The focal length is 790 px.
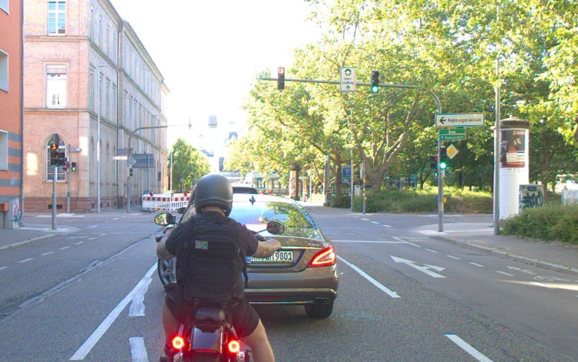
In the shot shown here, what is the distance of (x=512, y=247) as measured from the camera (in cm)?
2186

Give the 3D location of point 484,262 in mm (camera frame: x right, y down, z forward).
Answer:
(4402, 1753, 18077)

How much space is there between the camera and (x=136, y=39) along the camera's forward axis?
216 ft

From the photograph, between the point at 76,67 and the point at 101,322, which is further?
the point at 76,67

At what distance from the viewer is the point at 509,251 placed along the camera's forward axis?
67.1 ft

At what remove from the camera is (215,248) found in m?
4.81

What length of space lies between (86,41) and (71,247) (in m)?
28.5

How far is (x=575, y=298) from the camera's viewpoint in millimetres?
12047

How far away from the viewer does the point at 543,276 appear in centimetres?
1532

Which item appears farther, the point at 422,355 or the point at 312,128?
the point at 312,128

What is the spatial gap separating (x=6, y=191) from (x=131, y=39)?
37884mm

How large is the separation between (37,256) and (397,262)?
837 cm

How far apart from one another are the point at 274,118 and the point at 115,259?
5928 centimetres

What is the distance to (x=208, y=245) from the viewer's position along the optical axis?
479cm

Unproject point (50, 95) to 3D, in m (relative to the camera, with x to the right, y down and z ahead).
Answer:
(-14.63, -4.99, 48.00)

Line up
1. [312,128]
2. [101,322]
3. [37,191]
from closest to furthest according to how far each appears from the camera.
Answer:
[101,322] → [37,191] → [312,128]

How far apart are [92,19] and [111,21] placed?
768 centimetres

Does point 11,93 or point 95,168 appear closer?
point 11,93

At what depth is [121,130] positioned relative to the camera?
60030mm

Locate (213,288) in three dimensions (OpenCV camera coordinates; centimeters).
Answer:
(-47, 63, 484)

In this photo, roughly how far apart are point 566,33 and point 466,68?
1284 inches

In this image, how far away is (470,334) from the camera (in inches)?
346

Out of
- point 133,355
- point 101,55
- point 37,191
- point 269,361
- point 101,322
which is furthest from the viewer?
point 101,55
